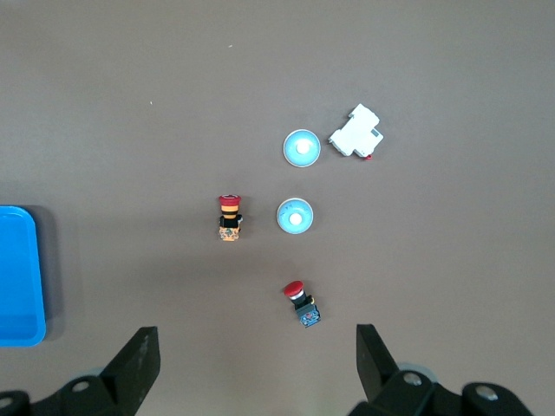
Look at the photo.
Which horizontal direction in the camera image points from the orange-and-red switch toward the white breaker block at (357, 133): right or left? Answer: right
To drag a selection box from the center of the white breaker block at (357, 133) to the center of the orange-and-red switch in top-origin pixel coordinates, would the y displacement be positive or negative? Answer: positive
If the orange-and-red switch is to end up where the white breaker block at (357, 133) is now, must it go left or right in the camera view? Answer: right
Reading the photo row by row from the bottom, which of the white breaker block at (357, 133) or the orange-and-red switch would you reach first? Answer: the orange-and-red switch
